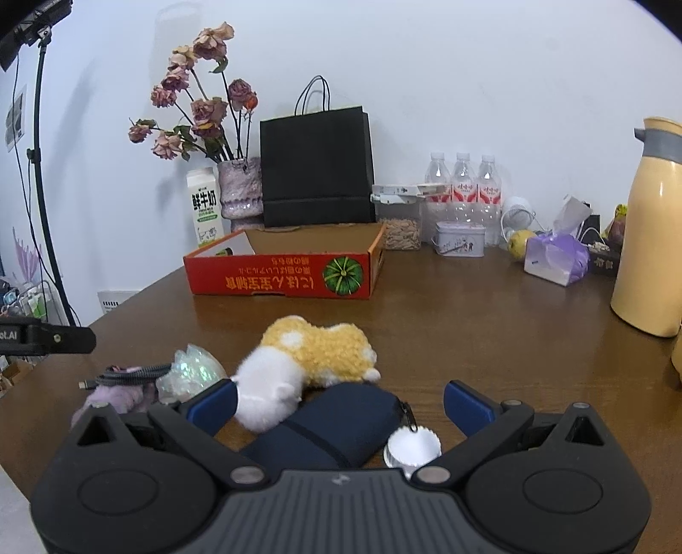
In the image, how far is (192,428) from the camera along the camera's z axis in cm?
7.1

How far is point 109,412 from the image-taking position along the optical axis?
69mm

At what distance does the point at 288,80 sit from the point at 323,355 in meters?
0.76

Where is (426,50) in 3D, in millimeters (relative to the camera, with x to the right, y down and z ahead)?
(207, -622, 559)

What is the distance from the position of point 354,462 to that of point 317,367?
3.83 inches

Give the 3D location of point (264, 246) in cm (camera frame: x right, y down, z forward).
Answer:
(-17.7, -14.1, 70.8)

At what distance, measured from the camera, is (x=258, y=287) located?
0.49 metres

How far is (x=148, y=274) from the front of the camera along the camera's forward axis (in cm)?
102.4

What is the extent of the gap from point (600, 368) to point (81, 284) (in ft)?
5.90

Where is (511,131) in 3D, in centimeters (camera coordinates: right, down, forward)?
(41.3, -42.9, 60.2)

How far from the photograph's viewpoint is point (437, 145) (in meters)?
0.67

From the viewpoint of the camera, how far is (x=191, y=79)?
2.247 feet

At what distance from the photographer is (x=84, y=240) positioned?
40.80 inches

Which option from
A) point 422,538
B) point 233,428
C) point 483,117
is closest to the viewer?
point 422,538

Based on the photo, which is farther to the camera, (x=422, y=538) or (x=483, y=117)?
(x=483, y=117)

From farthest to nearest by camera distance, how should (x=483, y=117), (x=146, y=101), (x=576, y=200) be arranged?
1. (x=146, y=101)
2. (x=483, y=117)
3. (x=576, y=200)

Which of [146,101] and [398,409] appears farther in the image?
[146,101]

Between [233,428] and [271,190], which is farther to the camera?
[271,190]

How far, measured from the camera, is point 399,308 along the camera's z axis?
0.43m

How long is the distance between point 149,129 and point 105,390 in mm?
727

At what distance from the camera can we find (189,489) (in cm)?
4.8

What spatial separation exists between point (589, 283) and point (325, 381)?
54.2cm

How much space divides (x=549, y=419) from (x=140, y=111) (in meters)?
1.23
